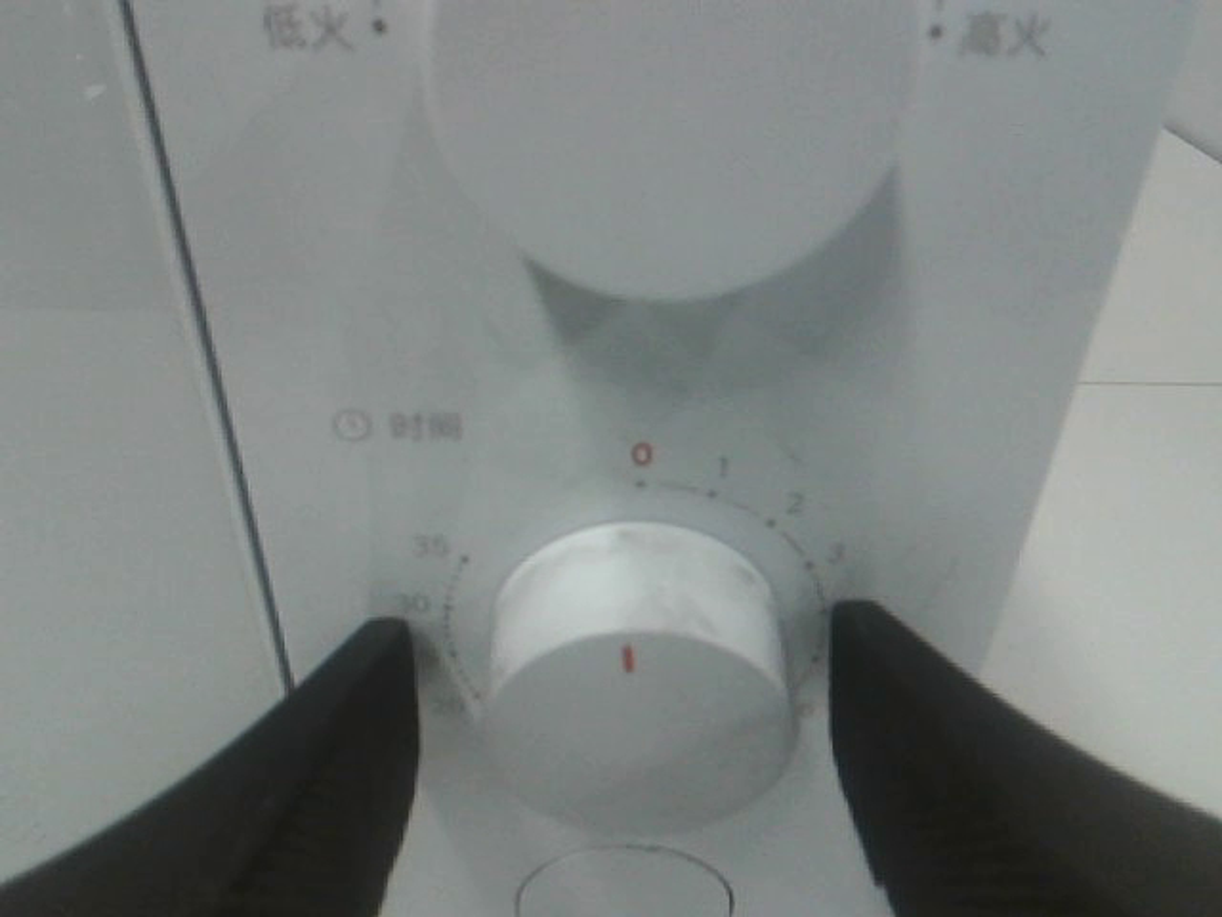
The true width of the white dial at pixel column 638, row 715 is 3.1 cm.
Of the round button at pixel column 663, row 151 and the white dial at pixel column 638, row 715, the more distant from the viewpoint is the white dial.
